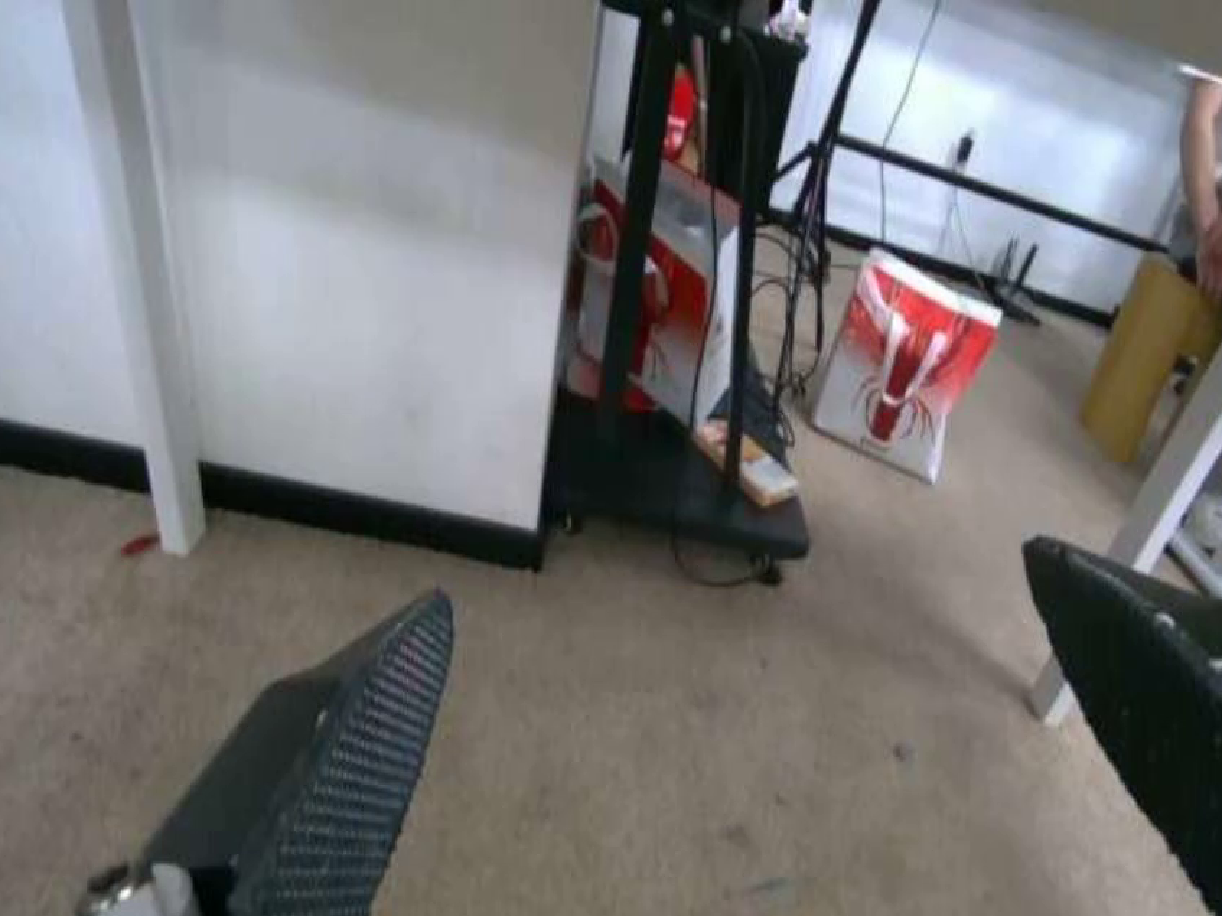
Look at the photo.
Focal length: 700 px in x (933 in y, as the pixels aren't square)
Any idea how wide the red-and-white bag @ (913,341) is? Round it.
1 foot
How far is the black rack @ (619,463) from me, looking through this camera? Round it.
4 feet
